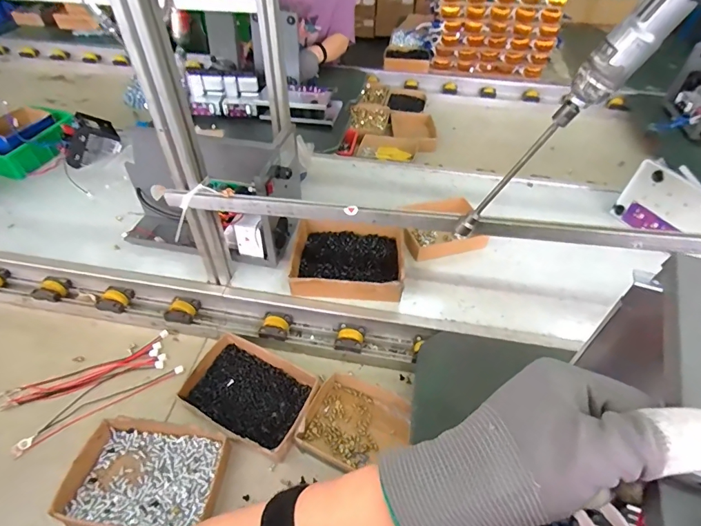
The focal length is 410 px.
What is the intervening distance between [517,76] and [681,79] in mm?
515

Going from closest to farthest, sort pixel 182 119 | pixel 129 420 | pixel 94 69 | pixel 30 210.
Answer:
pixel 182 119 < pixel 129 420 < pixel 30 210 < pixel 94 69

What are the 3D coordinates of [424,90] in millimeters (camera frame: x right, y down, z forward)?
(287, -670, 1596)

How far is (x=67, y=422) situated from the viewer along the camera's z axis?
71.9 centimetres

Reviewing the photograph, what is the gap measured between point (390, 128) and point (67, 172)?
972 millimetres

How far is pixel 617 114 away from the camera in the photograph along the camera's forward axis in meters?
1.531

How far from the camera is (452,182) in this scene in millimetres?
1098

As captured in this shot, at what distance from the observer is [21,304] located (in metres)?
0.863

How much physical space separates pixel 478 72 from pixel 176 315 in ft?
4.734

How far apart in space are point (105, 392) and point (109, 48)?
150.3 centimetres

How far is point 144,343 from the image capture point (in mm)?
828

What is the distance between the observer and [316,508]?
0.699 feet

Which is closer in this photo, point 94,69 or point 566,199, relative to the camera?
point 566,199

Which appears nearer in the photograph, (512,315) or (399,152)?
(512,315)

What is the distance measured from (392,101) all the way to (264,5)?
770 millimetres

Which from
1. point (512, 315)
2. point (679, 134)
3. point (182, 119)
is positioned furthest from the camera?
point (679, 134)

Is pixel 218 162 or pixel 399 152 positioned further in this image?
pixel 399 152

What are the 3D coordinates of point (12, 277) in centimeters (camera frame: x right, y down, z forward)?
(-73.0, 3.2, 89.0)

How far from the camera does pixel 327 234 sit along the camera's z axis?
917 millimetres

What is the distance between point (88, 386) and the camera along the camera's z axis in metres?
0.764

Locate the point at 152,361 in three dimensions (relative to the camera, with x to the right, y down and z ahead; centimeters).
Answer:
(-38.6, 19.2, 80.3)

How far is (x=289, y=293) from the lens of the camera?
82.7cm

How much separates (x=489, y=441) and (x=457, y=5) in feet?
5.397
